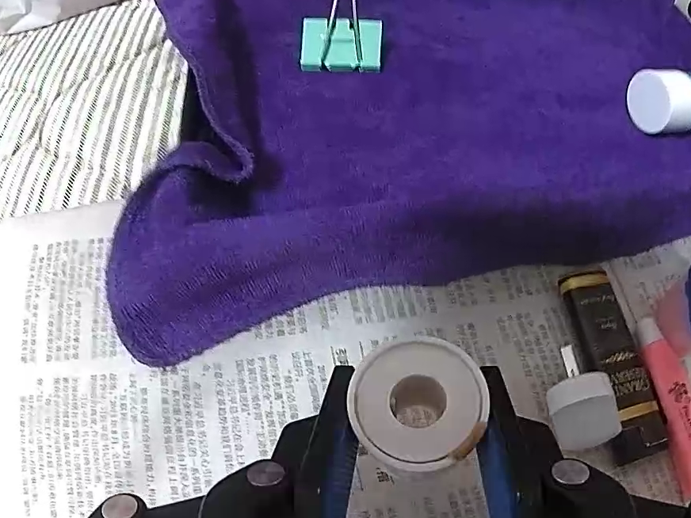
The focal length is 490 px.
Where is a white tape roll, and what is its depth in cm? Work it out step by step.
Pixel: (415, 394)
Edge pixels: (348, 417), (488, 393)
Span in the image = √((488 - 348)² + (417 - 393)²) = 142 px
Real span ≈ 3.0 cm
Distance from the camera = focal length · real span / span in the image = 490 · 3.0 / 142 = 10.4 cm
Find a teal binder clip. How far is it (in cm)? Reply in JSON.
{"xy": [336, 44], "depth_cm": 23.1}
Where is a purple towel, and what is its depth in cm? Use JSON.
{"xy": [490, 148], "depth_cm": 22.2}
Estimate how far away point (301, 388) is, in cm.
15.6
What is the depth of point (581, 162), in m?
0.227
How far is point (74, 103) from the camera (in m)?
0.211
